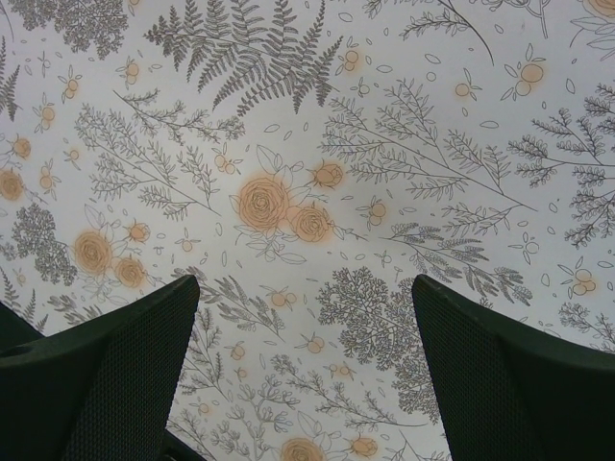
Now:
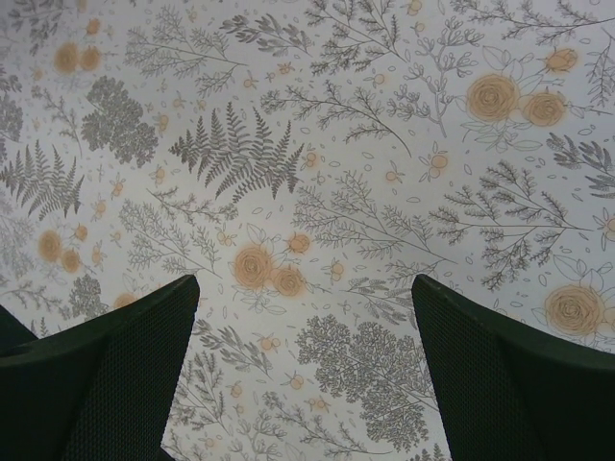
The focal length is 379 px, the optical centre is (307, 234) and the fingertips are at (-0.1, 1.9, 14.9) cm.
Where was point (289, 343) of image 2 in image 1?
[308, 299]
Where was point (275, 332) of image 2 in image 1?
[290, 286]
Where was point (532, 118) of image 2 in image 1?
out of view
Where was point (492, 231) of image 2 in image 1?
[590, 172]
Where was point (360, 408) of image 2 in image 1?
[393, 377]
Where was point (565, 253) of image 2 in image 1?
out of view
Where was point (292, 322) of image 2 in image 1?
[313, 274]
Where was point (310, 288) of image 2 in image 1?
[340, 233]
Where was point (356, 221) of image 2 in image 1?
[407, 149]
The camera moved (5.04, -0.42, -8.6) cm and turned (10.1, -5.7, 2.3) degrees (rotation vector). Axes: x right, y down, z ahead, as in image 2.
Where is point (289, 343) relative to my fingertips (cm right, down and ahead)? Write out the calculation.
Same point in image 1: (308, 299)
Lens distortion: small
With the camera's turn undone = (308, 299) rotated by (-10.1, 5.7, -2.3) degrees = (351, 370)
Parallax in x = 351 - 289 = 62 px
Pixels from centre = 351 - 307 = 44 px
Depth = (focal length * move right - pixels from centre * move ahead) / parallax = (379 * 5.04 - 44 * (-8.6)) / 62 = (1910.16 - (-378.4)) / 62 = 2288.56 / 62 = 36.9 cm
Right of the camera = (x - centre x) * depth / focal length = (289 - 307) * 36.9 / 379 = -1.8 cm
Down from the camera = (y - centre y) * depth / focal length = (343 - 234) * 36.9 / 379 = 10.6 cm
Offset = (right, down, depth) - fingertips = (-1.8, 10.6, 36.9) - (-0.1, 1.9, 14.9) = (-1.7, 8.7, 22.0) cm
Would the fingertips close on that exact spot? no
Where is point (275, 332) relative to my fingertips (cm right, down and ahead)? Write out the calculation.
Same point in image 1: (290, 286)
Lens distortion: small
With the camera's turn undone = (290, 286) rotated by (-10.1, 5.7, -2.3) degrees = (331, 357)
Parallax in x = 331 - 275 = 56 px
Pixels from centre = 331 - 307 = 24 px
Depth = (focal length * move right - pixels from centre * move ahead) / parallax = (379 * 5.04 - 24 * (-8.6)) / 56 = (1910.16 - (-206.4)) / 56 = 2116.56 / 56 = 37.8 cm
Right of the camera = (x - centre x) * depth / focal length = (275 - 307) * 37.8 / 379 = -3.2 cm
Down from the camera = (y - centre y) * depth / focal length = (332 - 234) * 37.8 / 379 = 9.8 cm
Offset = (right, down, depth) - fingertips = (-3.2, 9.8, 37.8) - (-0.1, 1.9, 14.9) = (-3.1, 7.9, 22.9) cm
Would the fingertips close on that exact spot? no
